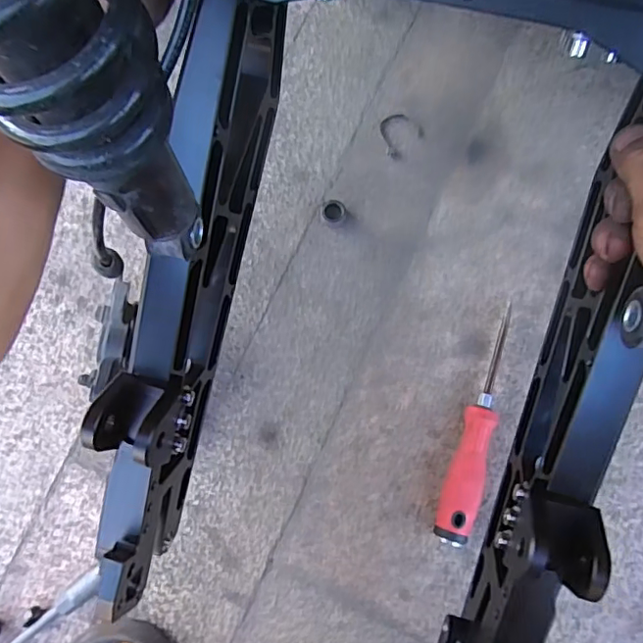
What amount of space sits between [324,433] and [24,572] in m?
0.283

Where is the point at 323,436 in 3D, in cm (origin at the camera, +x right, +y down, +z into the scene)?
(0.2, 10.2, 49.7)

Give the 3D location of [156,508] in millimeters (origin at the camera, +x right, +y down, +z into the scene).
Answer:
(-102, 115, 346)

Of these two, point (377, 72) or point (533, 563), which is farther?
point (377, 72)

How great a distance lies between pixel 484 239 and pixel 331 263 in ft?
0.475

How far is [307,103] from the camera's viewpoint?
1.808 ft

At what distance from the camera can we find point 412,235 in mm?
527

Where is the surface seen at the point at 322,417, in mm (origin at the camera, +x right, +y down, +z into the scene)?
(1, 85, 500)

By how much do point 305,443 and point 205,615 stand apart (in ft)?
0.538

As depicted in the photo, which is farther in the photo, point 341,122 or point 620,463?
point 341,122

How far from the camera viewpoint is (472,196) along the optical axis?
531mm

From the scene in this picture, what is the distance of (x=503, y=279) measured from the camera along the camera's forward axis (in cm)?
51.7

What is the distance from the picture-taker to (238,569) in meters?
0.478

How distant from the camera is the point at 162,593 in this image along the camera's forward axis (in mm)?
476

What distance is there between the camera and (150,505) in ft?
1.103

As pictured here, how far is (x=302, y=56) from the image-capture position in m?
0.561

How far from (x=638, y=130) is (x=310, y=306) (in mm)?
310

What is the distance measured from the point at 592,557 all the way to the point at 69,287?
46.9 cm

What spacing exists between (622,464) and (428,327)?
0.667ft

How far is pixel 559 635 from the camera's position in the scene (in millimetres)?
463

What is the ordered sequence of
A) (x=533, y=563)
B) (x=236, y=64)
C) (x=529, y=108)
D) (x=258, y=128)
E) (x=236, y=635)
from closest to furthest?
(x=533, y=563) < (x=236, y=64) < (x=258, y=128) < (x=236, y=635) < (x=529, y=108)

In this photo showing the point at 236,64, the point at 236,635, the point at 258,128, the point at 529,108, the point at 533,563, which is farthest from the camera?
the point at 529,108

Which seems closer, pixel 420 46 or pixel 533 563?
pixel 533 563
